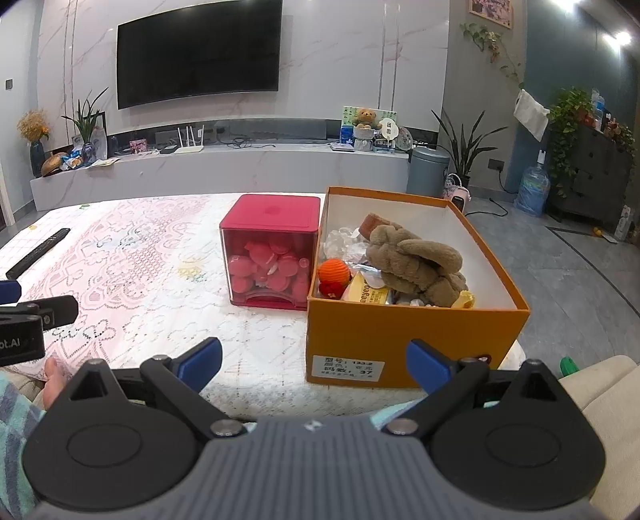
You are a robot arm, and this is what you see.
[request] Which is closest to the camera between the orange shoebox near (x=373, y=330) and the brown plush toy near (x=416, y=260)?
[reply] the orange shoebox
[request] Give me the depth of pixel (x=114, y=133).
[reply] around 171.1 cm
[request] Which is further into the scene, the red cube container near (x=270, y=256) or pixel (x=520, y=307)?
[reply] the red cube container near (x=270, y=256)
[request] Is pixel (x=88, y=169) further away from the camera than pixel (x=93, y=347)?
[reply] yep
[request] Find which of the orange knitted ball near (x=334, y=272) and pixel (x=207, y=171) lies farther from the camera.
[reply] pixel (x=207, y=171)
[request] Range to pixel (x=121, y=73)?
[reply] around 139.5 cm
